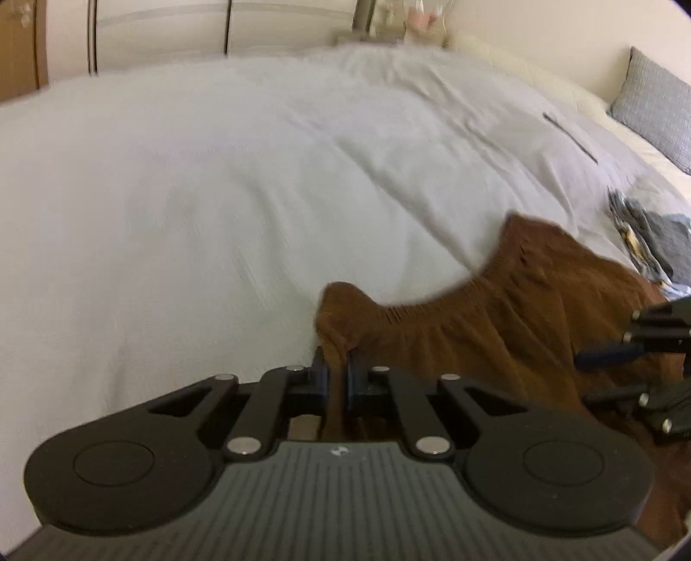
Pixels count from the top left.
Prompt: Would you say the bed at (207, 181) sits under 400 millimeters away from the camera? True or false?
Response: True.

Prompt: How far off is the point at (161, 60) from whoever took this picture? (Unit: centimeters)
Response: 126.1 centimeters.

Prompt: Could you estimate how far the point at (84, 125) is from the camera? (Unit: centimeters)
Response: 27.5 centimeters.

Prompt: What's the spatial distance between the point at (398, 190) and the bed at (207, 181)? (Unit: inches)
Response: 7.3 inches.

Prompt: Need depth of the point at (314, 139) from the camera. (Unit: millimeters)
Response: 361 millimeters.

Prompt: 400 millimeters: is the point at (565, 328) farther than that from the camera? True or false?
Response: False.

